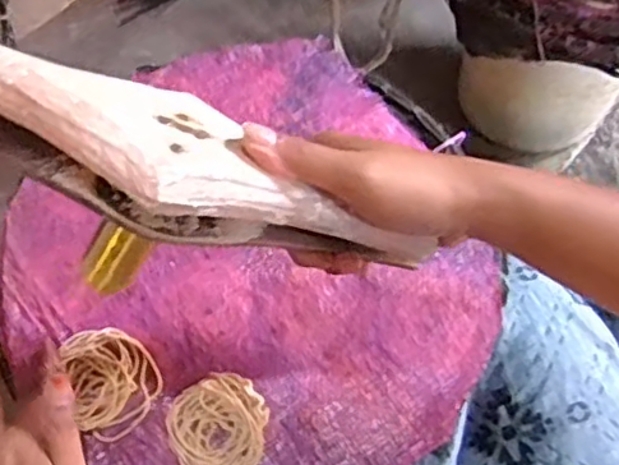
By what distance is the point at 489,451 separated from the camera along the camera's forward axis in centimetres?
55.4

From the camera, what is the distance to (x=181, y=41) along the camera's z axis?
45.22 inches

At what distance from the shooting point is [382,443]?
47.8 centimetres

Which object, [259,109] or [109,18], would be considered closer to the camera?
[259,109]

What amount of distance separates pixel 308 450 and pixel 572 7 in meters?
0.469

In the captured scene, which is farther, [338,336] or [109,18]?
[109,18]

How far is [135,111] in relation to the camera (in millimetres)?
364

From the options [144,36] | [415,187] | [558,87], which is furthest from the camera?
[144,36]

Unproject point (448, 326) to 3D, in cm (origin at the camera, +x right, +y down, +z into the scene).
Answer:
(9.0, 6.2, 51.6)

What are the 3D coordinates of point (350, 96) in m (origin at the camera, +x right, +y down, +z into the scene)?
(0.030, -0.104, 0.613)

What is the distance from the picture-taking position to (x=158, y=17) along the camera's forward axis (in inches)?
46.07

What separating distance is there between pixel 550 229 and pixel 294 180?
13.1cm

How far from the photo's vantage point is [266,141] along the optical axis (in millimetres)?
380

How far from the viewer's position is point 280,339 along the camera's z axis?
51.5 centimetres

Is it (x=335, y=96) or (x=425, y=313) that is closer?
(x=425, y=313)

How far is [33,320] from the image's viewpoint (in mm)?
510

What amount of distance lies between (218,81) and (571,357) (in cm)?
33.4

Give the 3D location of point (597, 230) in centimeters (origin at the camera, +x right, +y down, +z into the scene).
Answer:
(14.1, 0.0, 39.7)

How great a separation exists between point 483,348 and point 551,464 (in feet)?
0.341

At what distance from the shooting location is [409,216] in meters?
0.391

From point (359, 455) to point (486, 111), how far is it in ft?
2.070

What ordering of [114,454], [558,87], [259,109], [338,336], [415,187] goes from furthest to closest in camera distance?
[558,87], [259,109], [338,336], [114,454], [415,187]

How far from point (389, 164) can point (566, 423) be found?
10.47 inches
